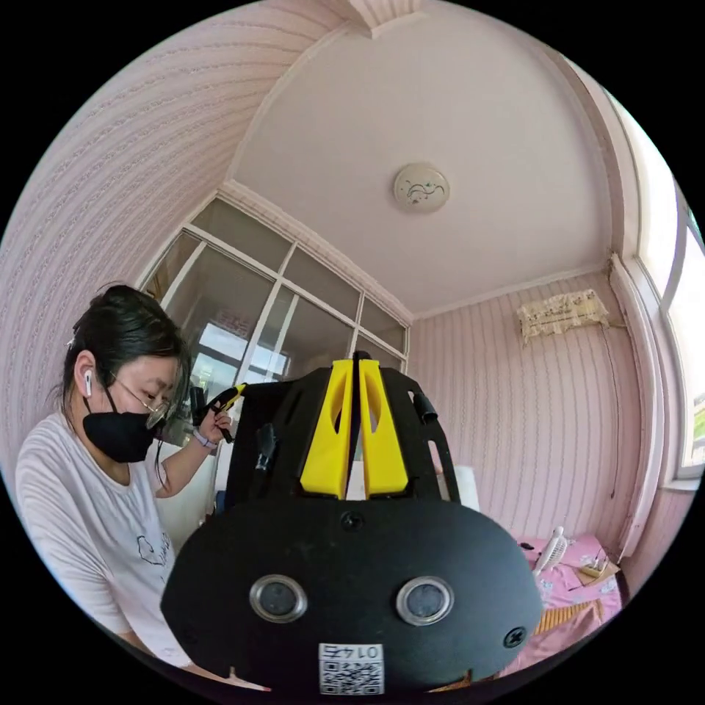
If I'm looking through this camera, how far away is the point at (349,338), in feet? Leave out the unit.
8.0

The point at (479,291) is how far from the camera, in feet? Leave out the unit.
8.0

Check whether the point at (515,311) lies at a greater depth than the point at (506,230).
Yes.

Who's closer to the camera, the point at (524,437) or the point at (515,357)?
point at (524,437)

